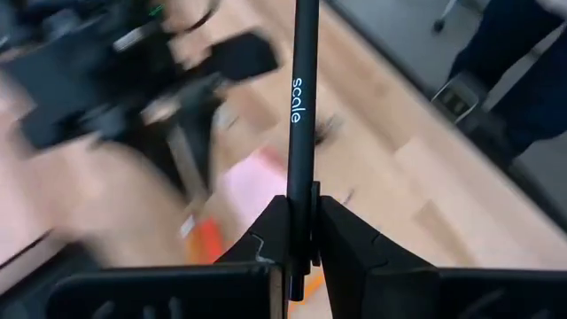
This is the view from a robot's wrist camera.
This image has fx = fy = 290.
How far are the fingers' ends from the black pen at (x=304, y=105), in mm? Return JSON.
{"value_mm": 40}
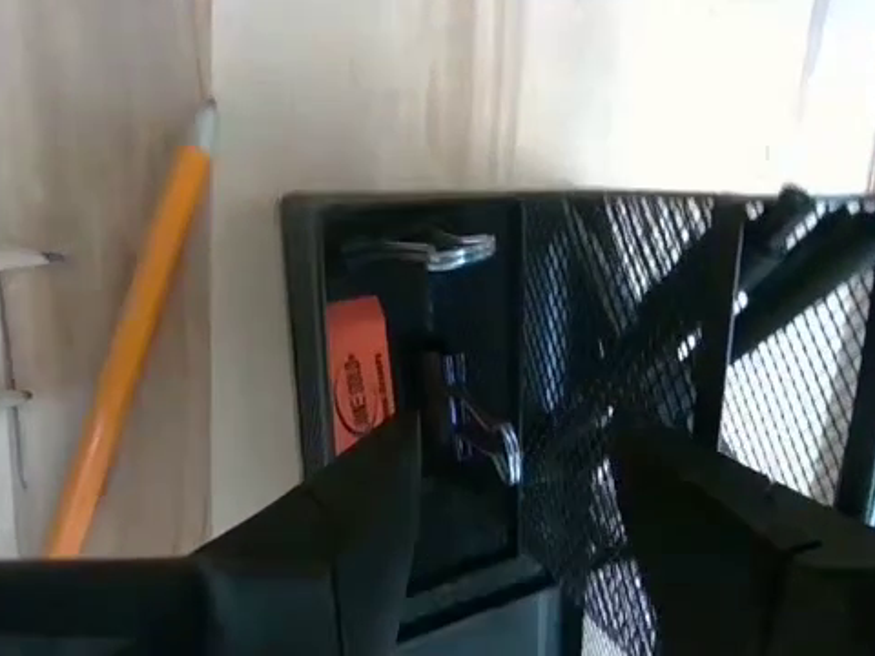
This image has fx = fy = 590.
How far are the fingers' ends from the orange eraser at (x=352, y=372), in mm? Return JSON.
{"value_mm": 68}
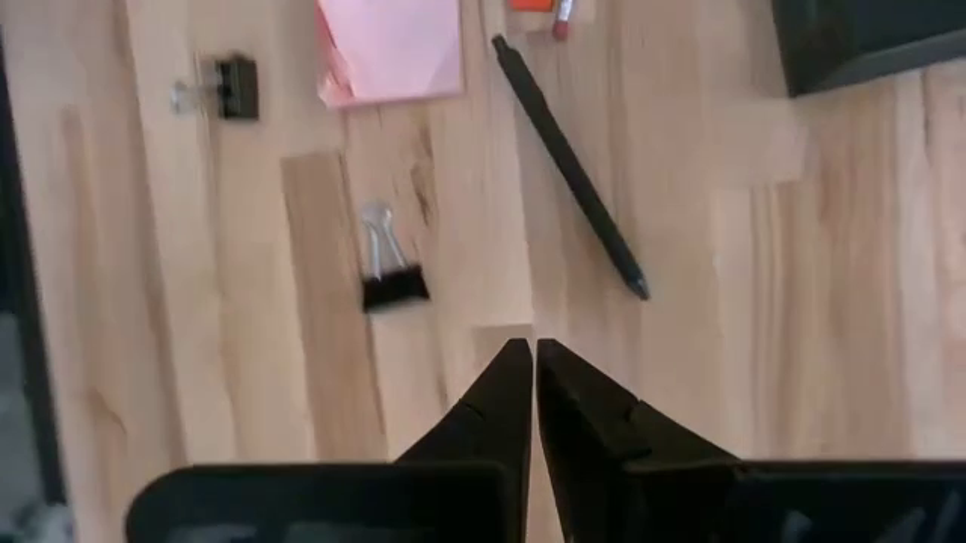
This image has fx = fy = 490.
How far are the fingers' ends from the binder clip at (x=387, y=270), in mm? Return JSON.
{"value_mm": 167}
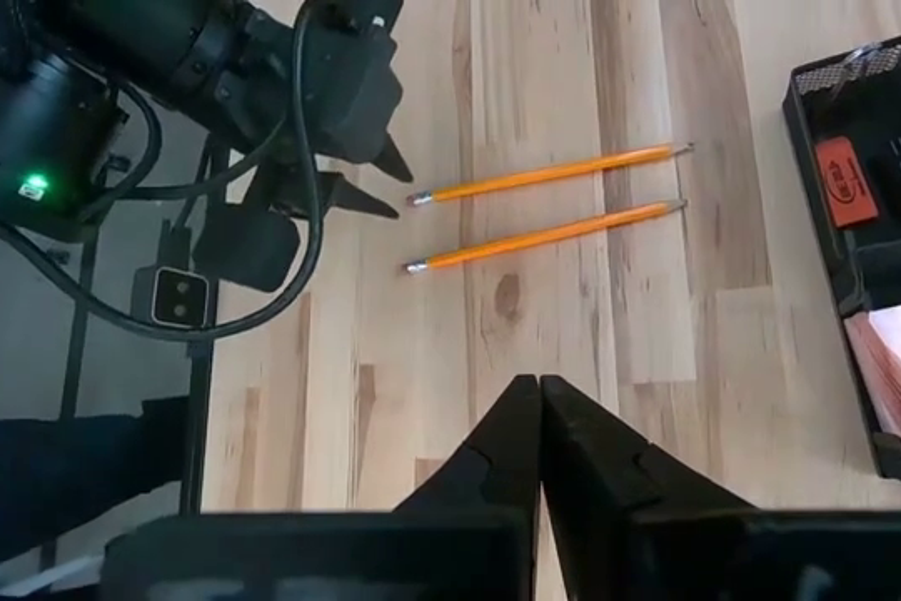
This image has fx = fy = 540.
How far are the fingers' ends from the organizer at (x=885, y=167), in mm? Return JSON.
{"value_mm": 264}
